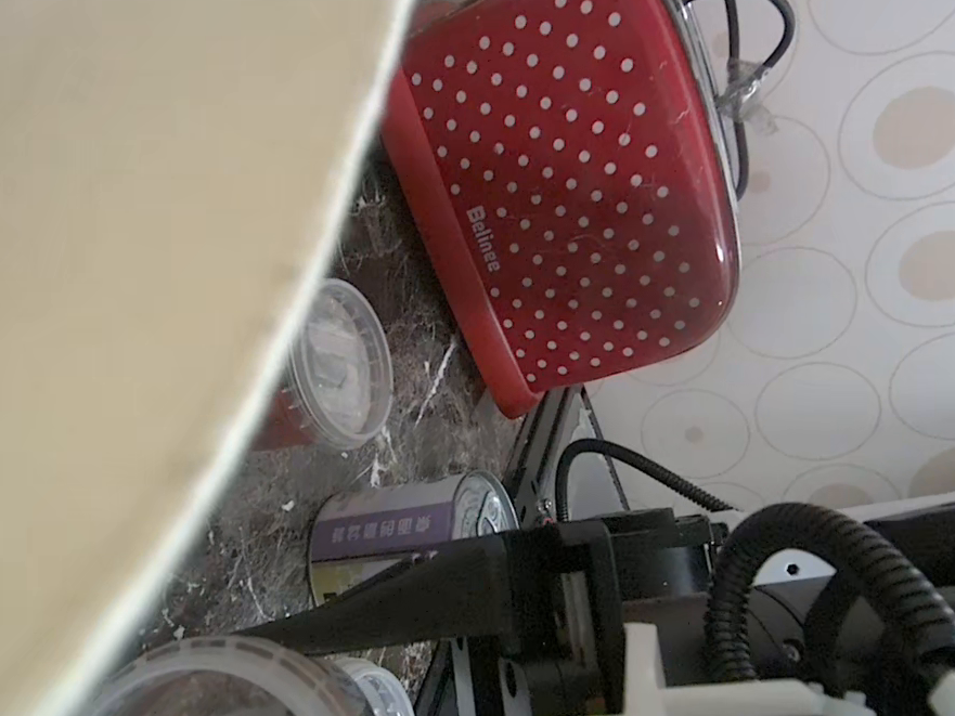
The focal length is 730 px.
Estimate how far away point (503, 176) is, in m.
0.47
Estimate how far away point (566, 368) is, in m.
0.52
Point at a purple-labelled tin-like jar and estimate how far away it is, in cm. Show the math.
Pixel: (386, 534)
Endpoints: (307, 557), (499, 484)
Size in pixels = sqrt((499 - 307)^2 + (557 - 484)^2) = 205 px
True size: about 10.1 cm
Distance from the camera = focal length * true size / size in pixels = 730 * 10.1 / 205 = 36.0 cm
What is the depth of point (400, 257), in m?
0.49
